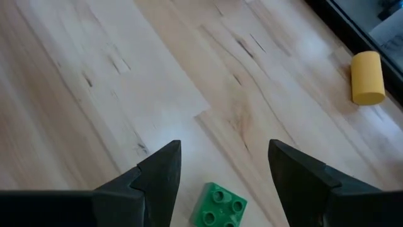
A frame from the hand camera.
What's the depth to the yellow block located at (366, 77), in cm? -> 23.6cm
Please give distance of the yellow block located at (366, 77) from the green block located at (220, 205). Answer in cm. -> 22.6cm
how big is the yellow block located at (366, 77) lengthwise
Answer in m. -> 0.067m
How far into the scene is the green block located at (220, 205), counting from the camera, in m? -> 0.151m
